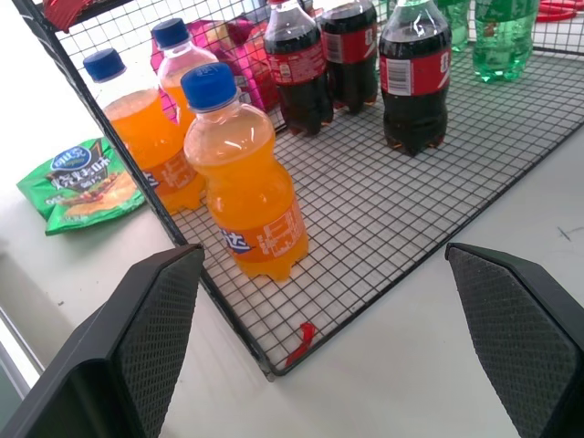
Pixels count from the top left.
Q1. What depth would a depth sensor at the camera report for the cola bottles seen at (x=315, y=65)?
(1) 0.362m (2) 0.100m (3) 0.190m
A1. (1)

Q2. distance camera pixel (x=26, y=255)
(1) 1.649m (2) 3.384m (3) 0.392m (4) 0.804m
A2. (3)

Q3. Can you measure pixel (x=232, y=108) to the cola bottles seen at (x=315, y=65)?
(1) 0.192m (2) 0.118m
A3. (1)

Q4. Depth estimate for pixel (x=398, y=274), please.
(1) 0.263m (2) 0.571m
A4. (1)

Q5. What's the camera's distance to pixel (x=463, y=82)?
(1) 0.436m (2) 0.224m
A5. (1)

